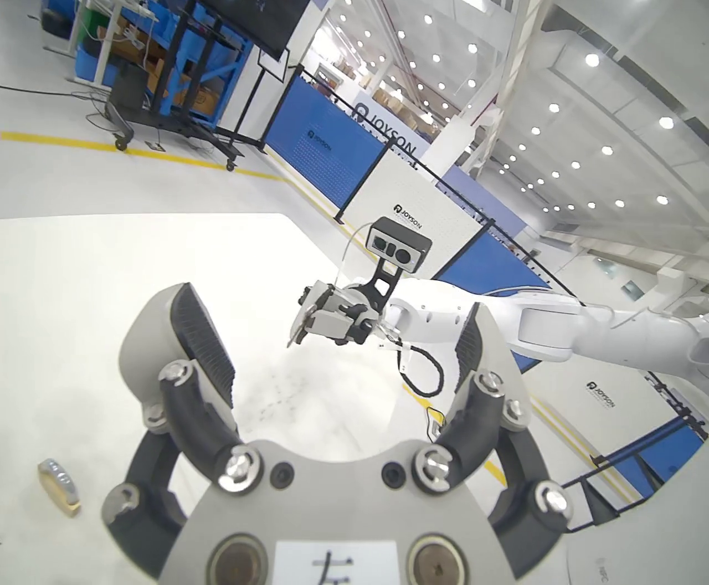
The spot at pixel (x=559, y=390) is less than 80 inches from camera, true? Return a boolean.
false
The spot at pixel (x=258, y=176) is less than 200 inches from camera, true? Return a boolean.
true
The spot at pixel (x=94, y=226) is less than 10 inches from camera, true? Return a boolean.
false
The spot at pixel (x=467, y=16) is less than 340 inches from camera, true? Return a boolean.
true
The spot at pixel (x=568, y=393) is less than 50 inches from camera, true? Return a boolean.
false
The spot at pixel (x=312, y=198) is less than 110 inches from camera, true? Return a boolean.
false
